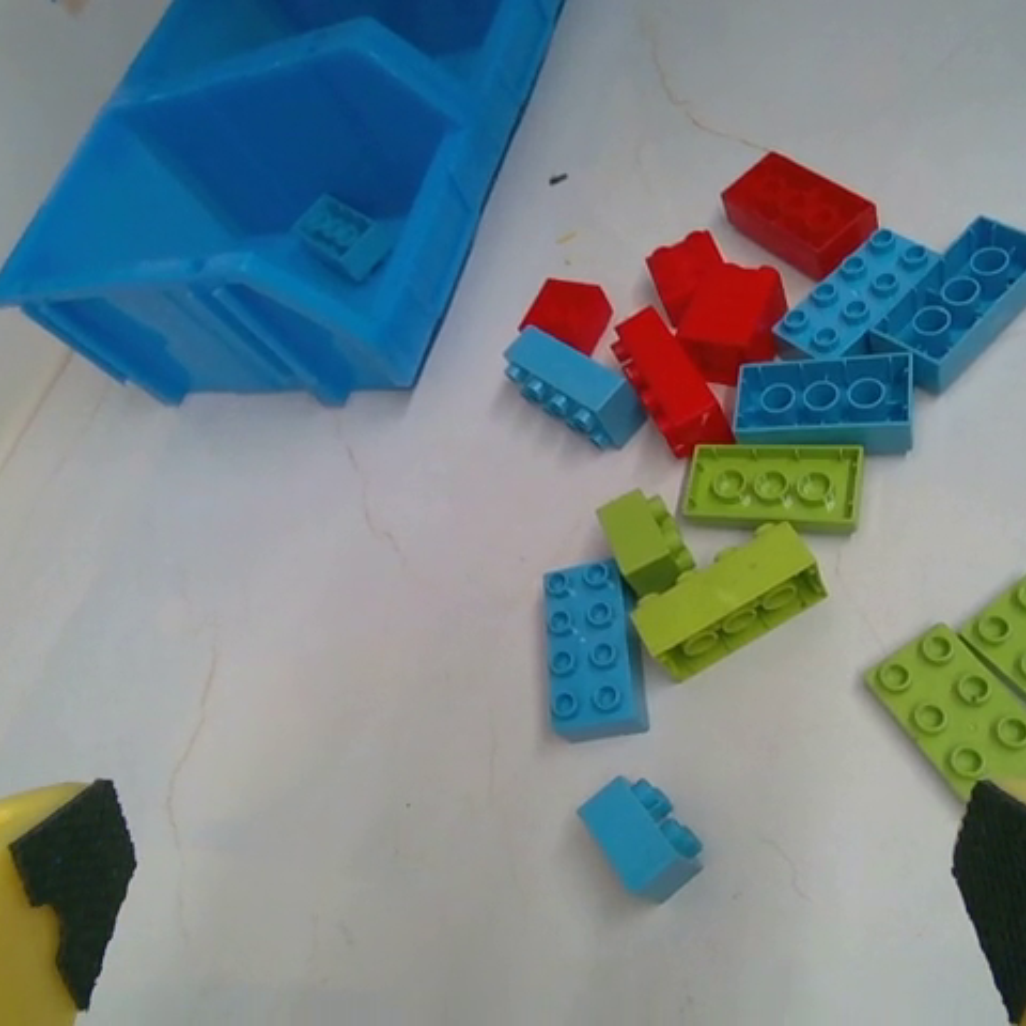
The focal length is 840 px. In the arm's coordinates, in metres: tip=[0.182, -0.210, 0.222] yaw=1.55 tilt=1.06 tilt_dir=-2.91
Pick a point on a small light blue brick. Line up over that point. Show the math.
Small light blue brick: at (591, 640)
Where the gripper would land: (824, 951)
Offset right in the image ~ -0.061 m
Offset up in the image ~ 0.106 m
Image right, in the arm's axes = (cos(yaw), sin(yaw)) = (cos(1.55), sin(1.55)) = (0.021, 1.000)
Image up, in the arm's axes = (-sin(yaw), cos(yaw)) = (-1.000, 0.021)
Move = offset right * image right + offset up * image up = -0.061 * (0.021, 1.000) + 0.106 * (-1.000, 0.021) = (-0.107, -0.059) m
Target = tip + move = (0.182, -0.210) + (-0.107, -0.059) = (0.075, -0.269) m
Length of the move = sqrt((-0.107)**2 + (-0.059)**2) = 0.122 m
Already lined up (within 0.02 m)? 0.122 >= 0.02, so no
